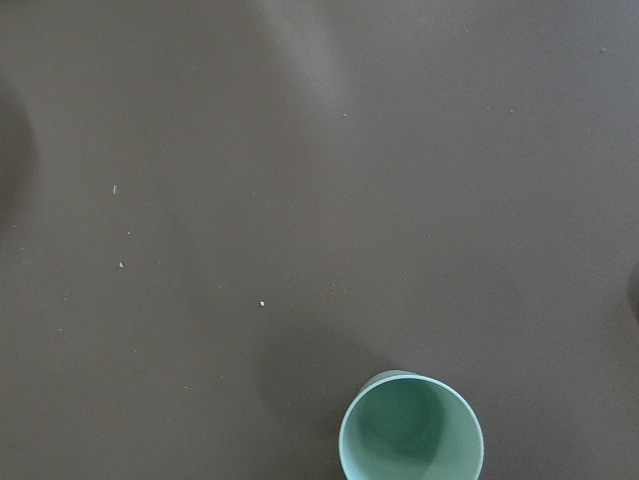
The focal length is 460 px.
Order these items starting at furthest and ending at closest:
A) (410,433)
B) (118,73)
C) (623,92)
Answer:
(118,73), (623,92), (410,433)

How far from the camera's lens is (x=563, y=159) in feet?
1.14

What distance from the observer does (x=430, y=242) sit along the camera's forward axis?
1.132ft

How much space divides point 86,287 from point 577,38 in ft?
1.39

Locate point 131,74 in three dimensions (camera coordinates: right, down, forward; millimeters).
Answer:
(-153, -136, 377)

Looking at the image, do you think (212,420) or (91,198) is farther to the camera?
(91,198)

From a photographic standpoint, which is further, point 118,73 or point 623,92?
point 118,73

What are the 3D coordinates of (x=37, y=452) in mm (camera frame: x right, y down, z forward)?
(-211, 157, 345)

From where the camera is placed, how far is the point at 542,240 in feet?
1.12

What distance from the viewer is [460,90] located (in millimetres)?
358

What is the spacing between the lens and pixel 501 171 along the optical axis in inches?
13.71

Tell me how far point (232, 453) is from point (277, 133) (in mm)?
241

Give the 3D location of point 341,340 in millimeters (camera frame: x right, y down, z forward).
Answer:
(16, 72, 341)

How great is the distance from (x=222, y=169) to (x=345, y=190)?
3.86 inches

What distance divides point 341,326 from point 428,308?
65 mm

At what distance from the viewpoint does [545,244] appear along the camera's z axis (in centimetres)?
34.0

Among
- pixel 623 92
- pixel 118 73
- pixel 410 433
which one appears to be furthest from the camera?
pixel 118 73

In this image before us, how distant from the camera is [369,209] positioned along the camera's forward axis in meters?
0.35

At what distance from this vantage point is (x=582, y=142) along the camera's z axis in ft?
1.14

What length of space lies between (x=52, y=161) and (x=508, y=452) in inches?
16.11

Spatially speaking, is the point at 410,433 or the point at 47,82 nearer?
the point at 410,433

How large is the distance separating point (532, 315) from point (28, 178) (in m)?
0.40

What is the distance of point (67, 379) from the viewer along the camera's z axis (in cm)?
35.0
